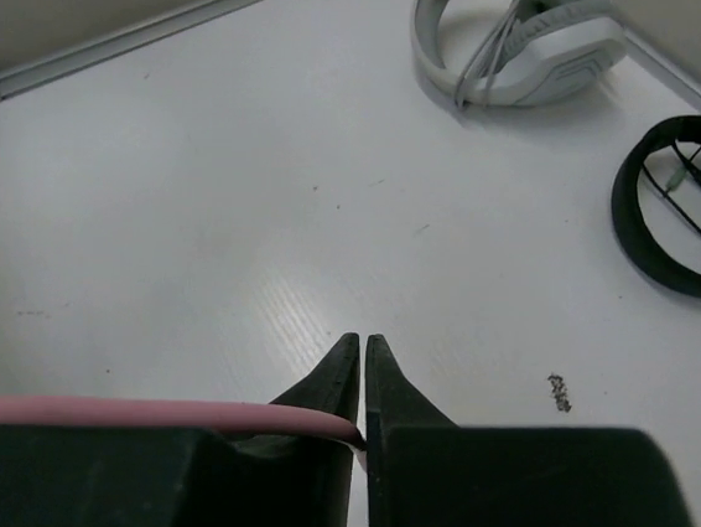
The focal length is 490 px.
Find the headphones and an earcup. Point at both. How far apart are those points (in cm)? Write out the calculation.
Headphones: pixel (559, 37), depth ≈ 40.3 cm
Earcup: pixel (577, 13), depth ≈ 40.3 cm
Offset in the image plane ≈ 2.6 cm
Depth offset = 40.3 − 40.3 = 0.0 cm
Straight-line distance = √(offset in the image plane² + depth offset²) = √(2.6² + 0.0²) = 2.6 cm
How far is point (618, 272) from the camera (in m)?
0.405
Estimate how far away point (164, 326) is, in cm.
38.8
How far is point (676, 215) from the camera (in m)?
0.429
